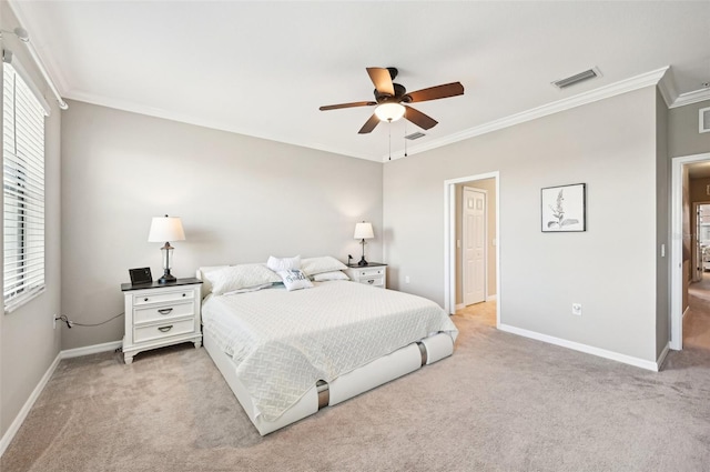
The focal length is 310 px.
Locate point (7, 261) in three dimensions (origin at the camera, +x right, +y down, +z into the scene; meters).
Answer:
(-2.15, 0.16, 1.89)

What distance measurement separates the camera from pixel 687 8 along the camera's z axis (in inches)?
74.6

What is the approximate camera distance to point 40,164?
246 centimetres

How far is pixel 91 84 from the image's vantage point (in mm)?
2863

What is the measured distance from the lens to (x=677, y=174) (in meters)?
3.11

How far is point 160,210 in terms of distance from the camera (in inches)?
137

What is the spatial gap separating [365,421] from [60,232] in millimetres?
3318

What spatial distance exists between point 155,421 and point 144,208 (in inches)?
89.9

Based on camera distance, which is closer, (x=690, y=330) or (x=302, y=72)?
(x=302, y=72)

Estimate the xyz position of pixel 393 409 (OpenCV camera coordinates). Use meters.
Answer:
(0.27, 1.22, 2.16)

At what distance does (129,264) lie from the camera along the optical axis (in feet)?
10.8

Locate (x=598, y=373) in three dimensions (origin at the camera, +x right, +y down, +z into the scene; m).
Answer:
(2.13, 1.20, 2.67)

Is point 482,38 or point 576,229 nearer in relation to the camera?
point 482,38

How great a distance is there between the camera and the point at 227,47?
7.55 ft

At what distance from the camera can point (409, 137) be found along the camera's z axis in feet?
14.4

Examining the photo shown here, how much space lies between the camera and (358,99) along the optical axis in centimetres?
314

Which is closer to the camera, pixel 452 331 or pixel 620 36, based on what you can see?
pixel 620 36

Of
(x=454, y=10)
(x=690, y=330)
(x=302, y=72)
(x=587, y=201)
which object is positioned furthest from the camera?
(x=690, y=330)

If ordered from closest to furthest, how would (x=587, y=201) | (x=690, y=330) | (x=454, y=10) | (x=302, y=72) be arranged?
1. (x=454, y=10)
2. (x=302, y=72)
3. (x=587, y=201)
4. (x=690, y=330)

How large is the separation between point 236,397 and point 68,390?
1.36 metres

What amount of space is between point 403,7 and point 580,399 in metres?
3.01

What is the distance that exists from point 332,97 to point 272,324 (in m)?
2.26

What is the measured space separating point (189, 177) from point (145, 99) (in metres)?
0.88
